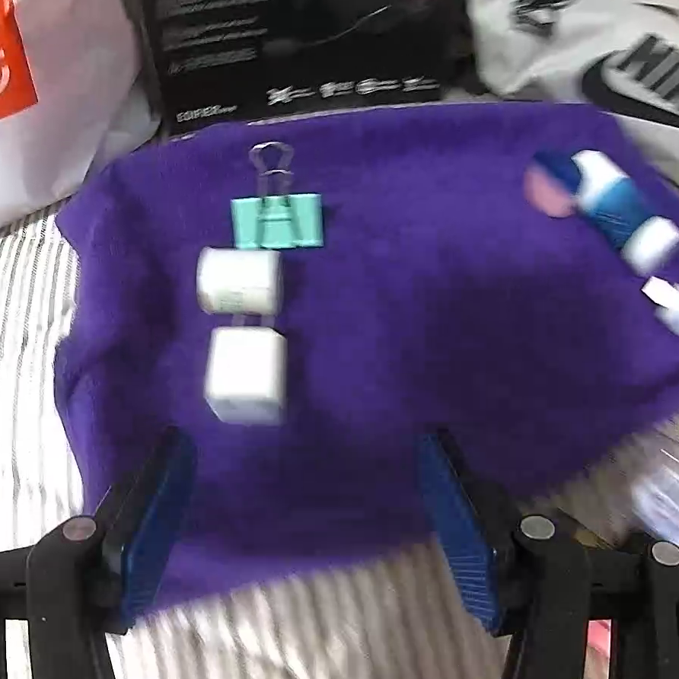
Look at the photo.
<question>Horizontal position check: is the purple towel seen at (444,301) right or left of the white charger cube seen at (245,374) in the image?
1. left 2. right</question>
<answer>2</answer>
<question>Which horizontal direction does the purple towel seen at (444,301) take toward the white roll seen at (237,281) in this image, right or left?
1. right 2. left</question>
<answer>2</answer>
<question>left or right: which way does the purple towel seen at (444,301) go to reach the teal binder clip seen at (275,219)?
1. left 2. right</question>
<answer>1</answer>
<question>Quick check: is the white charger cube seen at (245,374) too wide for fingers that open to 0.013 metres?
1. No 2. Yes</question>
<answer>2</answer>
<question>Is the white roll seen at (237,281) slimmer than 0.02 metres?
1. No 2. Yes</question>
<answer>1</answer>
